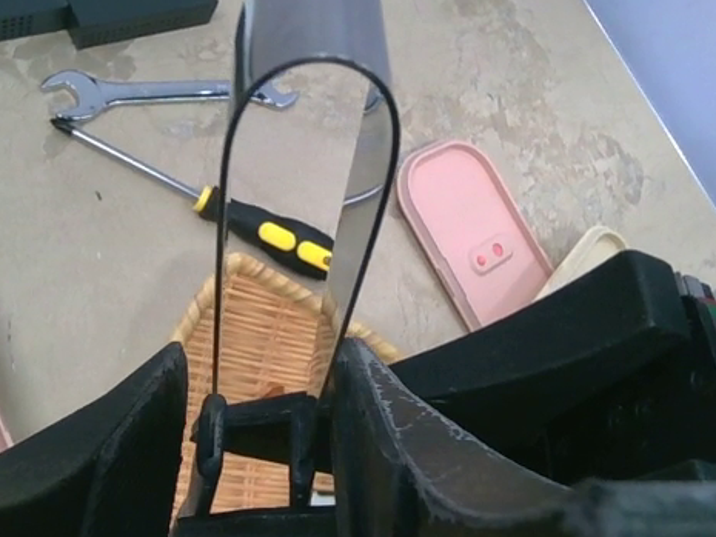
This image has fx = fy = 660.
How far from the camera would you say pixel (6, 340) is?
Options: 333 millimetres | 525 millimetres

333 millimetres

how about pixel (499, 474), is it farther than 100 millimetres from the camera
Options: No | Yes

No

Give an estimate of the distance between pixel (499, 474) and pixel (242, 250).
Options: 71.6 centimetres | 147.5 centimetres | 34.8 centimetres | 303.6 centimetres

34.8 centimetres

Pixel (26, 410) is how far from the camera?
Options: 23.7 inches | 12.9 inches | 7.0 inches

12.9 inches

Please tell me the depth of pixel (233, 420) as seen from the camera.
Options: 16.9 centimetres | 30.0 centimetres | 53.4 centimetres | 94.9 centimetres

16.9 centimetres

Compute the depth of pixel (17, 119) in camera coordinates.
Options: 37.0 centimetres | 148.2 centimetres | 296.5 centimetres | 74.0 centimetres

37.0 centimetres

